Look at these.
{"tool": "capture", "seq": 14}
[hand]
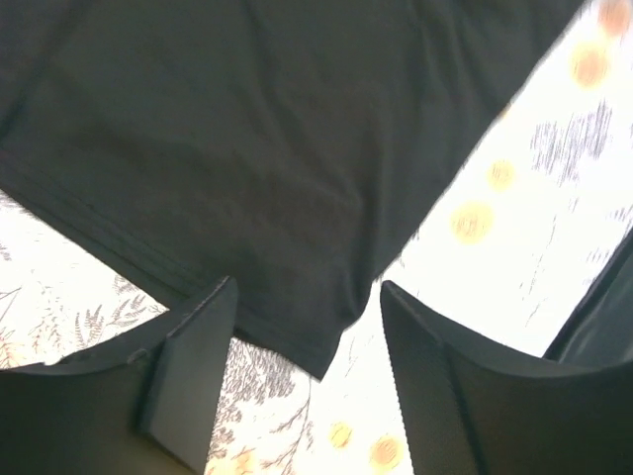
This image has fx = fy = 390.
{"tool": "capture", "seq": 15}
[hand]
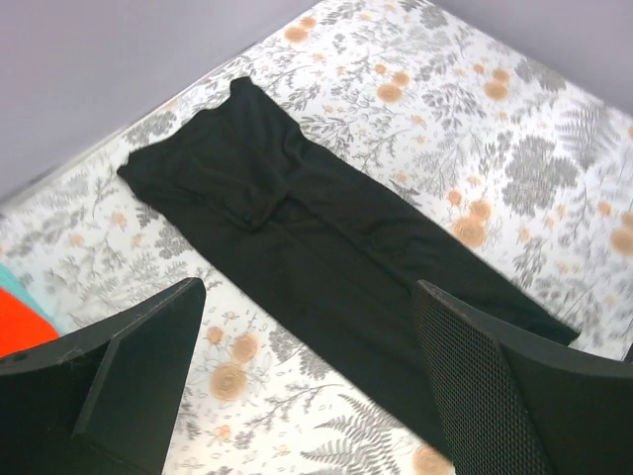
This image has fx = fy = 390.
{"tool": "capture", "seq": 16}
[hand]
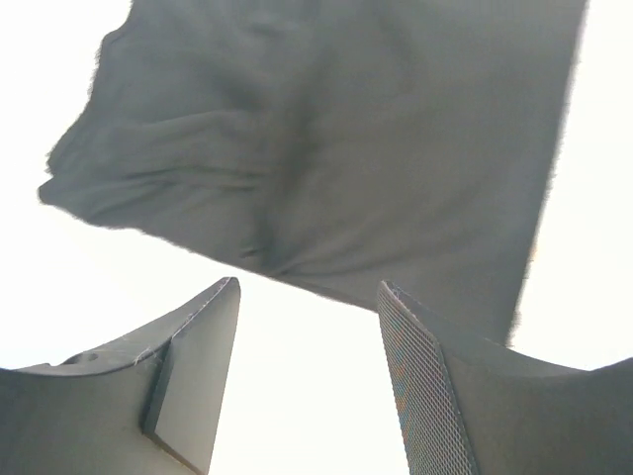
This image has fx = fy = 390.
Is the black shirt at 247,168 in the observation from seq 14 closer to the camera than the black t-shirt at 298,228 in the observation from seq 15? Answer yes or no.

yes

